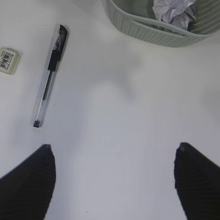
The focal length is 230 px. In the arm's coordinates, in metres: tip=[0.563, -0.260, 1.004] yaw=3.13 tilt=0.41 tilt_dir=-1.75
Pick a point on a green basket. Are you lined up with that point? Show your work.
Green basket: pixel (161, 35)
Where the gripper would land: (101, 116)
Gap right in the picture ≈ 0.073 m
Gap up in the picture ≈ 0.104 m
Picture right, in the arm's axes = (cos(yaw), sin(yaw)) = (cos(3.13), sin(3.13)) = (-1.000, 0.012)
Picture up, in the arm's axes = (-sin(yaw), cos(yaw)) = (-0.012, -1.000)
Move = gap right × picture right + gap up × picture up = 0.073 × (-1.000, 0.012) + 0.104 × (-0.012, -1.000) = (-0.074, -0.103) m
Target = tip + move = (0.563, -0.260) + (-0.074, -0.103) = (0.489, -0.363) m
Length of the move = √((-0.074)² + (-0.103)²) = 0.127 m
Lined up (within 0.02 m)? 0.127 ≥ 0.02, so no
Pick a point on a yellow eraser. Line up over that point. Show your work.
Yellow eraser: pixel (5, 60)
Where the gripper would land: (101, 116)
Gap right in the picture ≈ -0.130 m
Gap up in the picture ≈ 0.079 m
Picture right, in the arm's axes = (cos(yaw), sin(yaw)) = (cos(3.13), sin(3.13)) = (-1.000, 0.012)
Picture up, in the arm's axes = (-sin(yaw), cos(yaw)) = (-0.012, -1.000)
Move = gap right × picture right + gap up × picture up = -0.130 × (-1.000, 0.012) + 0.079 × (-0.012, -1.000) = (0.129, -0.081) m
Target = tip + move = (0.563, -0.260) + (0.129, -0.081) = (0.692, -0.341) m
Length of the move = √(0.129² + (-0.081)²) = 0.152 m
Lined up before moving (within 0.02 m)? 0.152 ≥ 0.02, so no
